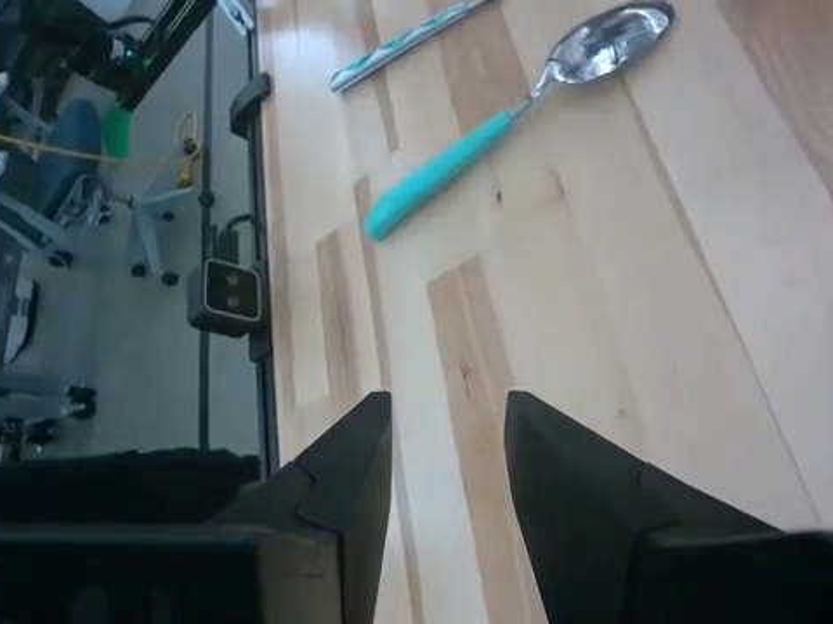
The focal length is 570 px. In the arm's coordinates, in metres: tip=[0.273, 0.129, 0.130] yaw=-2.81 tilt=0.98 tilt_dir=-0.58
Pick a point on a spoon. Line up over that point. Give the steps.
Spoon: at (618, 35)
Spot straight below the gripper: (681, 466)
Error right in the image ≈ 0.009 m (measured parallel to the ground, though from here the point appears left of the landing spot)
Error up in the image ≈ 0.192 m
Image right, in the arm's axes = (cos(yaw), sin(yaw)) = (cos(-2.81), sin(-2.81)) = (-0.946, -0.326)
Image up, in the arm's axes = (-sin(yaw), cos(yaw)) = (0.326, -0.946)
Move = error right · image right + error up · image up = 0.009 · (-0.946, -0.326) + 0.192 · (0.326, -0.946) = (0.054, -0.185) m
Target = tip + move = (0.273, 0.129) + (0.054, -0.185) = (0.327, -0.056) m
Length of the move = √(0.054² + (-0.185)²) = 0.193 m
Lined up before the move (within 0.02 m)? 0.193 ≥ 0.02, so no
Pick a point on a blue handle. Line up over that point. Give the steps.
Blue handle: at (439, 170)
Spot straight below the gripper: (681, 466)
Error right in the image ≈ -0.094 m
Error up in the image ≈ 0.163 m
Image right, in the arm's axes = (cos(yaw), sin(yaw)) = (cos(-2.81), sin(-2.81)) = (-0.946, -0.326)
Image up, in the arm's axes = (-sin(yaw), cos(yaw)) = (0.326, -0.946)
Move = error right · image right + error up · image up = -0.094 · (-0.946, -0.326) + 0.163 · (0.326, -0.946) = (0.142, -0.124) m
Target = tip + move = (0.273, 0.129) + (0.142, -0.124) = (0.415, 0.005) m
Length of the move = √(0.142² + (-0.124)²) = 0.189 m
Lined up before the move (within 0.02 m)? 0.189 ≥ 0.02, so no
